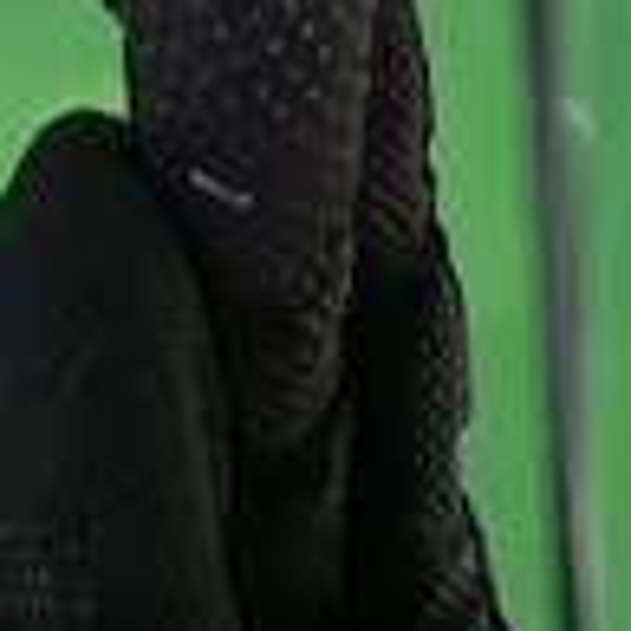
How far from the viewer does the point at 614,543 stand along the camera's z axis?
1500mm

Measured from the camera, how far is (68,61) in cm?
111.9

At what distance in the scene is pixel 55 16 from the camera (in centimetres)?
110.2

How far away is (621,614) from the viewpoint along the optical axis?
5.066ft

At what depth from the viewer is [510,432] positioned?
132.8cm

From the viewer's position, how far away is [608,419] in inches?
56.63

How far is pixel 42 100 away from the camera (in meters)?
1.122

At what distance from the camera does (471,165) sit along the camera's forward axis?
123.7cm
